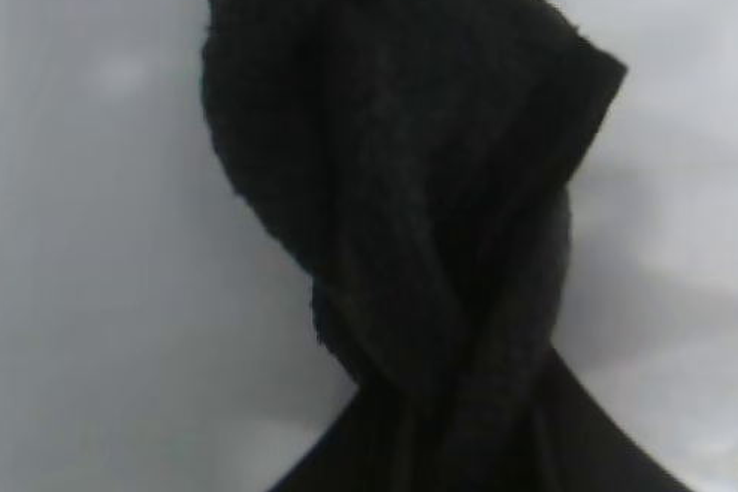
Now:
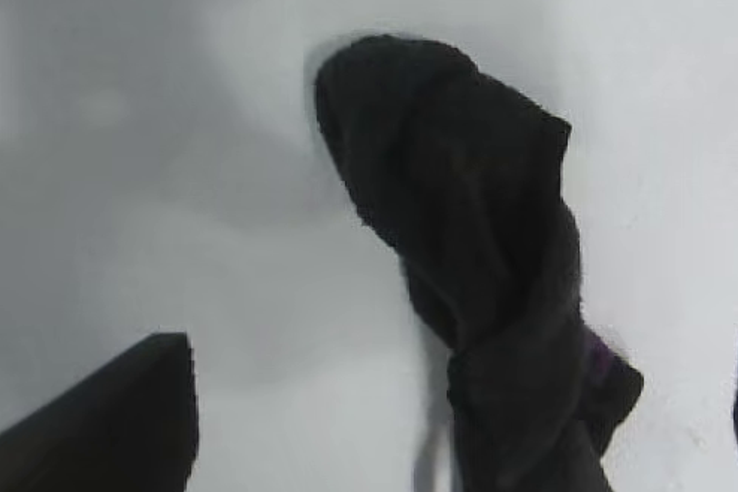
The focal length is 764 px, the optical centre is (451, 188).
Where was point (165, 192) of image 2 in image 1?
out of view
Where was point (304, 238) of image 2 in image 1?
out of view
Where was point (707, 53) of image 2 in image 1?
out of view
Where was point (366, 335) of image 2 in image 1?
out of view
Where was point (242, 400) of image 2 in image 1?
out of view
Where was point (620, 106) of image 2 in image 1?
out of view
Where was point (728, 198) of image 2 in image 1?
out of view
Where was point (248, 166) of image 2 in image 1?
out of view
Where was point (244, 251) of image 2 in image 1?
out of view
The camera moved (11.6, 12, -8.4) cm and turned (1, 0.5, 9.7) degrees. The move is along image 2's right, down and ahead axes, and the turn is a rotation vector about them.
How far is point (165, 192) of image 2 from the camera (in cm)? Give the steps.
In image 1: out of view, so can't triangulate
Depth by eye ≈ 20.7 cm
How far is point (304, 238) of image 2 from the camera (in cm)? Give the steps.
In image 1: out of view, so can't triangulate
Depth by eye ≈ 20.6 cm
